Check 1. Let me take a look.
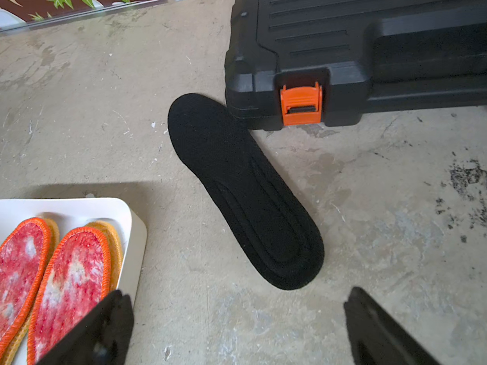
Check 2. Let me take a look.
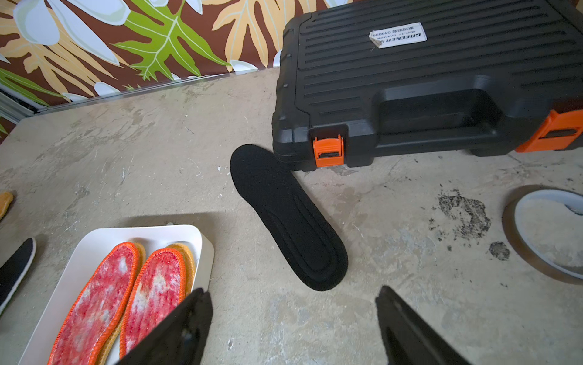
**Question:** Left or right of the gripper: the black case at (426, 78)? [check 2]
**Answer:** Right, I think.

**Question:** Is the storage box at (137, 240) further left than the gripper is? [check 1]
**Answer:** yes

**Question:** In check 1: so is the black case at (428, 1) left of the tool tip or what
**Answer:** no

